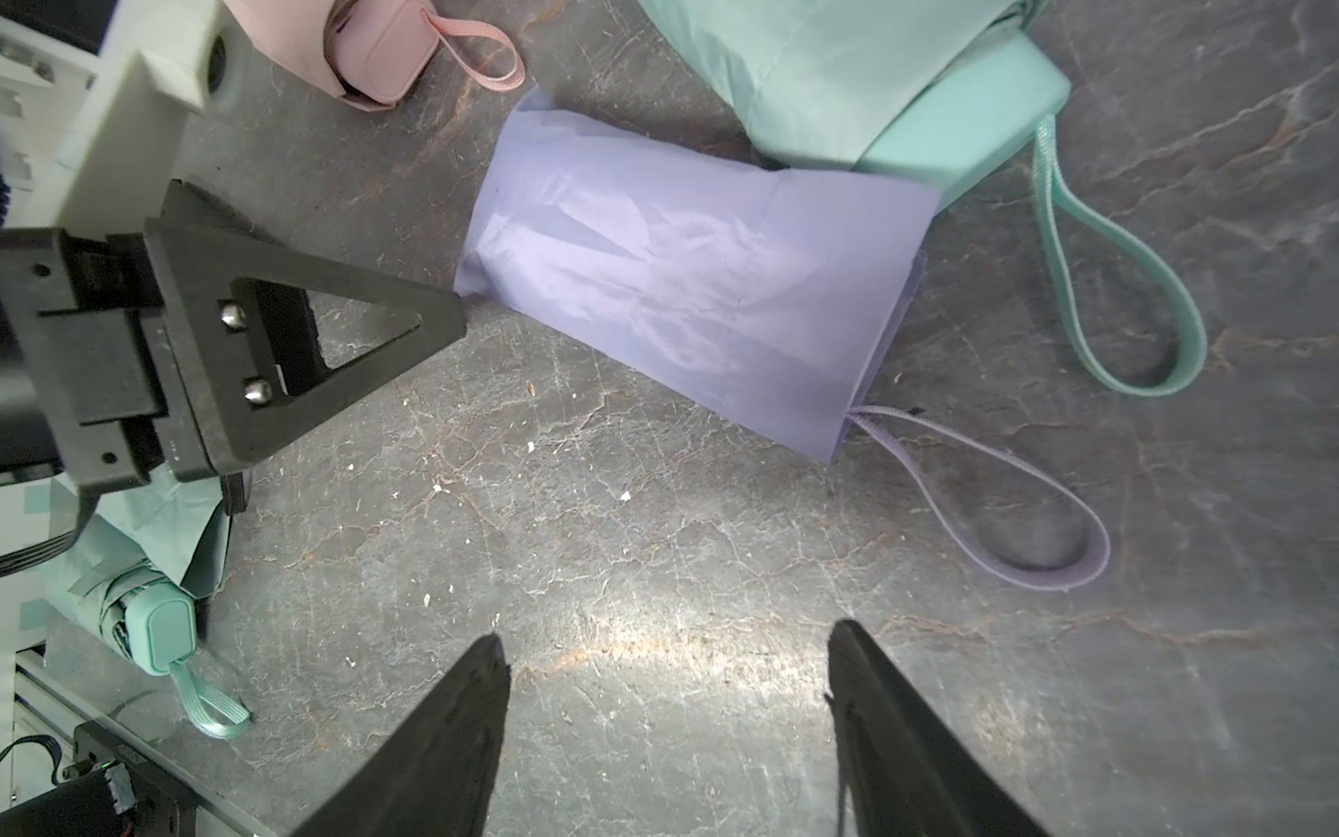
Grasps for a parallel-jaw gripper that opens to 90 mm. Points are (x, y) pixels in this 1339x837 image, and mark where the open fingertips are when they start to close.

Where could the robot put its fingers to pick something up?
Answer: [[611, 387], [704, 142]]

